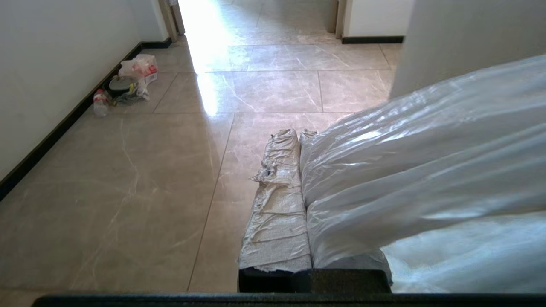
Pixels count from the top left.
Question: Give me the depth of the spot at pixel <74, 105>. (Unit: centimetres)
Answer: 131 centimetres

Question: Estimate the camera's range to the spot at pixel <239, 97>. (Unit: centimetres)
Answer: 139 centimetres

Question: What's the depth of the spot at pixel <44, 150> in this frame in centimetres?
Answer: 114 centimetres

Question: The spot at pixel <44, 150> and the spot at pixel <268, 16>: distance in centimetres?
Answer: 185 centimetres

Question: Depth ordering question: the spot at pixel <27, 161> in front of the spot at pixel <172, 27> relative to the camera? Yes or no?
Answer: Yes

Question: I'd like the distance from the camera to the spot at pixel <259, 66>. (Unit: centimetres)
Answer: 162 centimetres

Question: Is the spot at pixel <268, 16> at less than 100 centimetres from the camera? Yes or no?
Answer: No

